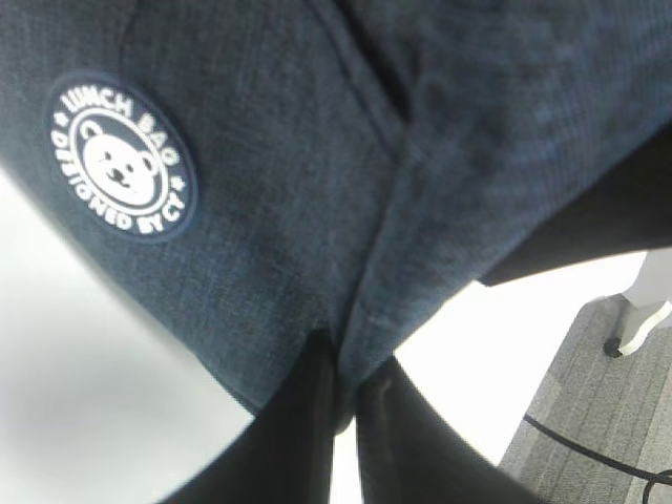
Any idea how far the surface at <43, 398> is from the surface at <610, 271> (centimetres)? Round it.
30
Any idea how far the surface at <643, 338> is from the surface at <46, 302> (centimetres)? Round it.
150
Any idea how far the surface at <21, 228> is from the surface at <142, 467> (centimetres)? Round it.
9
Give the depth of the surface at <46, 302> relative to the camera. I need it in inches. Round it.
7
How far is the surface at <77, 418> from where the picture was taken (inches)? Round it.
6
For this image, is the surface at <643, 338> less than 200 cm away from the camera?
Yes
